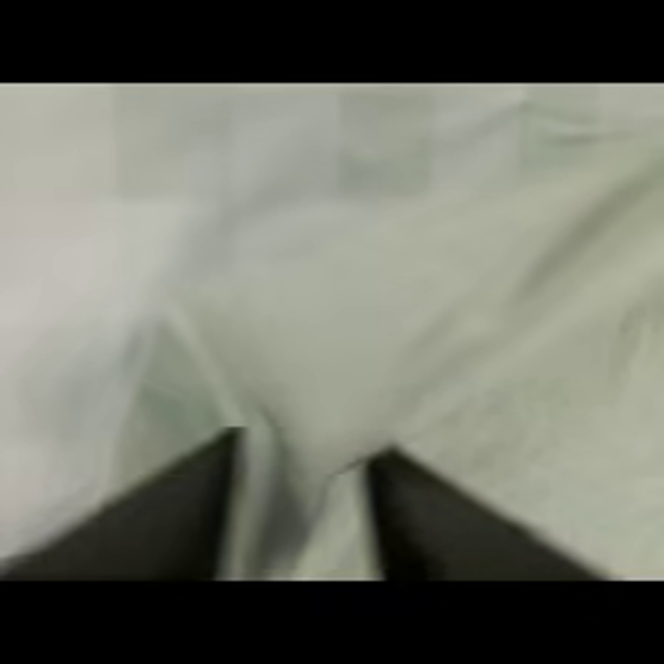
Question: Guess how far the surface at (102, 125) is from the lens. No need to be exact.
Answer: approx. 9 in

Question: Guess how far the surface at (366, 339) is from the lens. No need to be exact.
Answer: approx. 11 in

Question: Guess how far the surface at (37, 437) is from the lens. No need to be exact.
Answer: approx. 9 in

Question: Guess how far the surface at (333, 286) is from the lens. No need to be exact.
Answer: approx. 11 in

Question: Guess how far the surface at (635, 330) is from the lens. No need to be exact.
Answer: approx. 13 in

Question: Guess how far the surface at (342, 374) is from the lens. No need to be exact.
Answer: approx. 11 in

